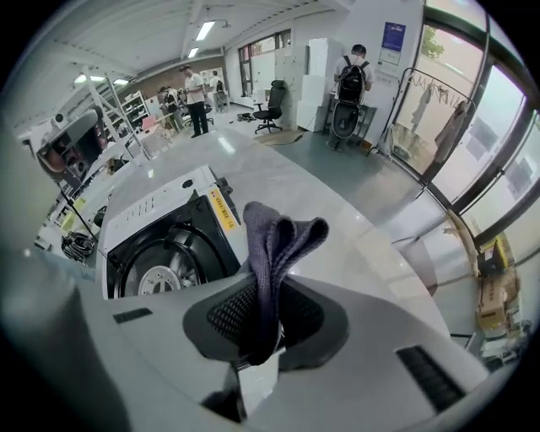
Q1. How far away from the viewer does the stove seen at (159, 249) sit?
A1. 0.13 m

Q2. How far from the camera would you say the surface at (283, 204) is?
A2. 0.27 m

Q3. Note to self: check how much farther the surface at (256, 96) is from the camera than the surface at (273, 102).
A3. 0.72 m

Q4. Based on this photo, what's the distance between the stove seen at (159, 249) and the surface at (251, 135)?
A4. 3.03 m

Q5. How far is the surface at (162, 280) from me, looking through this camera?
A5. 0.12 m

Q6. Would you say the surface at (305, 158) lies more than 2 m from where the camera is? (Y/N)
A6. N

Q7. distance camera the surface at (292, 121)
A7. 2.35 m

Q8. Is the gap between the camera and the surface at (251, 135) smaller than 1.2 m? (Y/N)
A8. N

